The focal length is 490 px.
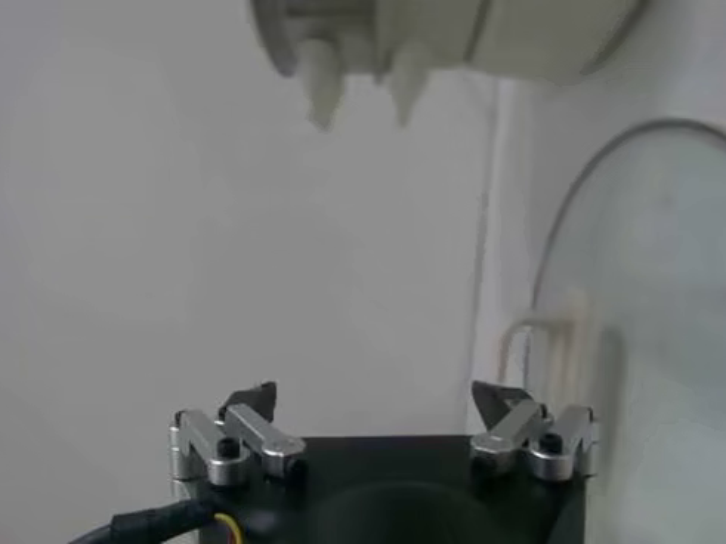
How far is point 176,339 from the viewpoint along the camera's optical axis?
2.243 feet

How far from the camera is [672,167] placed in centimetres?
24.5

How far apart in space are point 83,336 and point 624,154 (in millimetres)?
703

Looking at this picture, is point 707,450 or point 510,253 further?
point 510,253

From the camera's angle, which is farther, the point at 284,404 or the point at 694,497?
the point at 284,404

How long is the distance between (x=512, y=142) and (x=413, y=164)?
14.2cm

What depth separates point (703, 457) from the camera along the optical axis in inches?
8.08

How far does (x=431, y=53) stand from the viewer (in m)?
0.299

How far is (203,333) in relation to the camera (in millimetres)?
681

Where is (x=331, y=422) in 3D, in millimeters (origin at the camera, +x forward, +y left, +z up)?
(692, 45, -215)

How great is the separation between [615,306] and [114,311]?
0.639 m

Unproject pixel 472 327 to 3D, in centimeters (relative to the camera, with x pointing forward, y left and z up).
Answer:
(67.0, -14.9, -7.6)

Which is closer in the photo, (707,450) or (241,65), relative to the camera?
(707,450)

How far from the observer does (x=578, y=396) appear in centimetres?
32.6

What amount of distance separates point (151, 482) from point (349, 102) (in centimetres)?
61.9

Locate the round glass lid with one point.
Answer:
(700, 325)

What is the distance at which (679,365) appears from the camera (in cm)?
22.7

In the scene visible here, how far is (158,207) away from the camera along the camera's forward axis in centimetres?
66.1
